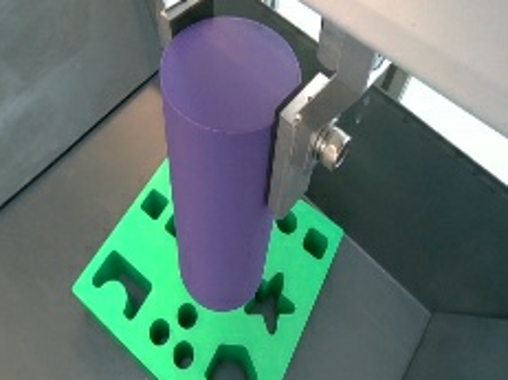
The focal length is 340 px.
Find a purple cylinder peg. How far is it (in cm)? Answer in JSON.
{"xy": [223, 80], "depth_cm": 12.0}
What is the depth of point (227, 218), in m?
0.138
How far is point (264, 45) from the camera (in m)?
0.130
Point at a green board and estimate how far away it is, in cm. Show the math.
Position in the image: (258, 339)
Endpoints: (95, 257), (295, 342)
Span in pixels = sqrt((295 - 95)^2 + (342 - 257)^2) = 217 px
Physical span ≈ 23.5 cm
Depth = focal length * physical span / span in pixels = 340 * 23.5 / 217 = 36.8 cm
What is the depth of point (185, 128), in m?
0.113
